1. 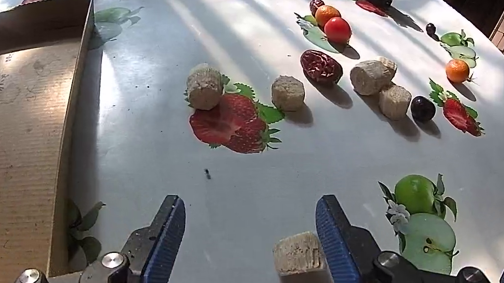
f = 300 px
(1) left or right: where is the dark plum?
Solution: right
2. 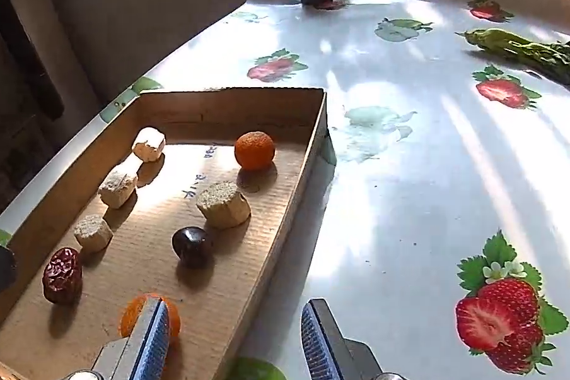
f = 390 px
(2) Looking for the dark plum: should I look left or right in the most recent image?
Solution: left
